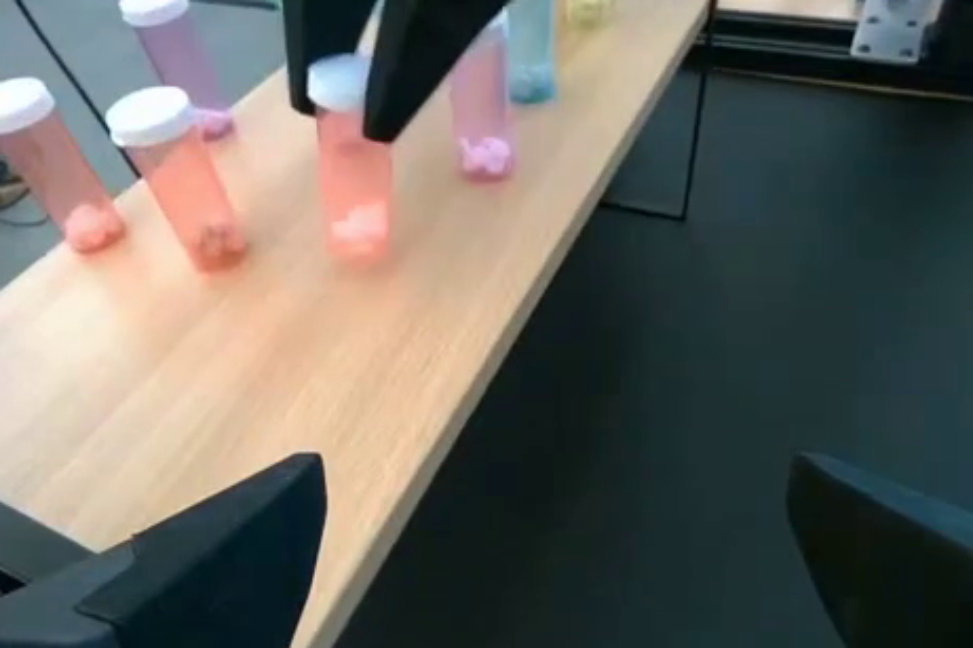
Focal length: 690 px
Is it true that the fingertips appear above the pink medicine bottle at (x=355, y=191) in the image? No.
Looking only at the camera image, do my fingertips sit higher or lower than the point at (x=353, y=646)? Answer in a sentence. In the camera image, the fingertips appear higher than the point at (x=353, y=646).
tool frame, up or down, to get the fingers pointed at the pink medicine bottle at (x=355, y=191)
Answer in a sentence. In the gripper's own frame, pointing straight at the pink medicine bottle at (x=355, y=191) requires the gripper to move up.
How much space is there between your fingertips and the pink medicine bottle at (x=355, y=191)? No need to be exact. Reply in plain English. Straight-line range from the fingertips to the pink medicine bottle at (x=355, y=191): 14 cm.
